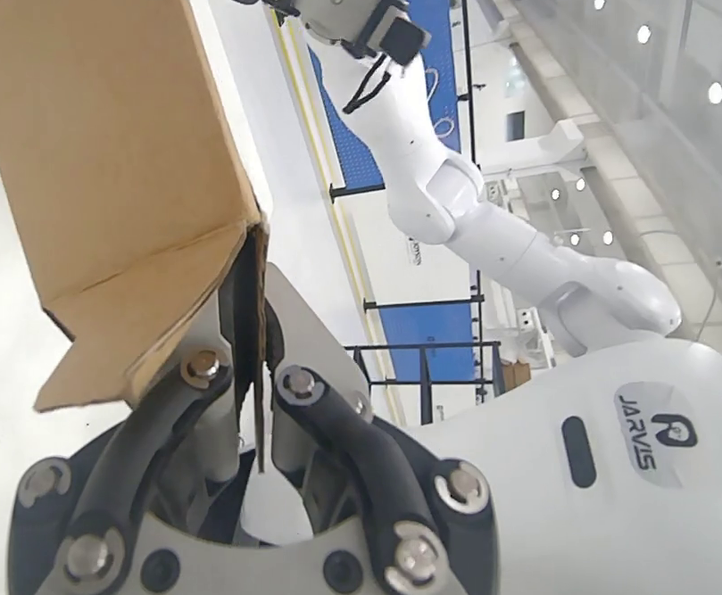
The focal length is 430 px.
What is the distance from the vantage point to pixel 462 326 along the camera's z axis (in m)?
4.221

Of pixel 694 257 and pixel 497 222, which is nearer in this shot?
pixel 497 222

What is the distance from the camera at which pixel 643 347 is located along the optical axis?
1.679 ft

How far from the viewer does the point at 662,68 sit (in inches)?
180.32

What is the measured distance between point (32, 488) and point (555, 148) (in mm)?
6383

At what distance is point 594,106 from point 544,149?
2.317 feet

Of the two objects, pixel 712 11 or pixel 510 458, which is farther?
pixel 712 11

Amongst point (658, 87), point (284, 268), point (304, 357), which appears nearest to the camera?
point (304, 357)

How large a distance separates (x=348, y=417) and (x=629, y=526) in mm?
421

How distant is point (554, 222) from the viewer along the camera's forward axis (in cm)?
609.4

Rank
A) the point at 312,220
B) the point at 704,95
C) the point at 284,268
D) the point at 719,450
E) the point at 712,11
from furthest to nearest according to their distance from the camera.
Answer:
the point at 704,95 > the point at 712,11 > the point at 312,220 > the point at 284,268 > the point at 719,450

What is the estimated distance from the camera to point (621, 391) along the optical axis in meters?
0.463

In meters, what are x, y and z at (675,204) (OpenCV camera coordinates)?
(3.128, -0.941, 4.882)

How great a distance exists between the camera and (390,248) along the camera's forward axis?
3966mm

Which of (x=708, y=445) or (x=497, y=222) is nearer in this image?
(x=708, y=445)

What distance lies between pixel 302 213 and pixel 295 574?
2861 millimetres

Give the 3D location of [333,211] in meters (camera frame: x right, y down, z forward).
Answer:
(-0.224, -0.709, 3.568)

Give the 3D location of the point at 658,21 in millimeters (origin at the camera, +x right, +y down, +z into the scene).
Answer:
(2859, -2641, 4427)

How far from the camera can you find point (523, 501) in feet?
1.543

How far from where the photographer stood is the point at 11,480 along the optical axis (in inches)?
9.57

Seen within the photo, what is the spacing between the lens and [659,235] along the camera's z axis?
4976 millimetres

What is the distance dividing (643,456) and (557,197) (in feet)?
20.437

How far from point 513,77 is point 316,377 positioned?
22.671 ft
